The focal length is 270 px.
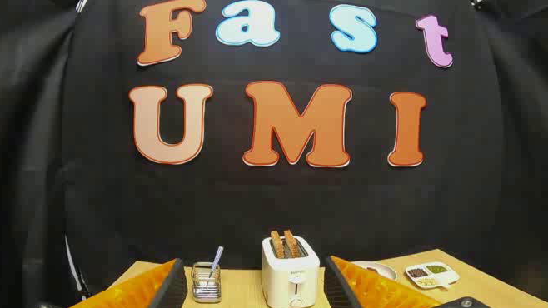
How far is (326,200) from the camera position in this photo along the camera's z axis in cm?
84.6

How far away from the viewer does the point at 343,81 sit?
0.858 metres

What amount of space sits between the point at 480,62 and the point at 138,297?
1427 millimetres

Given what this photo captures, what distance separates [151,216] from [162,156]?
0.226 meters

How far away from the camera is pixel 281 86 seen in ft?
2.735

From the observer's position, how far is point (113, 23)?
2.552 ft

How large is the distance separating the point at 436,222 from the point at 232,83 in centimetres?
94.8

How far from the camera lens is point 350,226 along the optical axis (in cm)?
85.5

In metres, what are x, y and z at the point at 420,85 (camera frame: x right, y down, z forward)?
(0.552, -0.289, 0.890)

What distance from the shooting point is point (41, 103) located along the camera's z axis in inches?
25.05

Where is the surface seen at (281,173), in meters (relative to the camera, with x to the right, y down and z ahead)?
(0.022, 0.069, 0.833)

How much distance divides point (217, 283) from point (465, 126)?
3.554ft

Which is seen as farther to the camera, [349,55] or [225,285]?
[349,55]

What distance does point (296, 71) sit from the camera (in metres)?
0.844

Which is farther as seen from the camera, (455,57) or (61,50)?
(455,57)

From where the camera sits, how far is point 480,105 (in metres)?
0.917
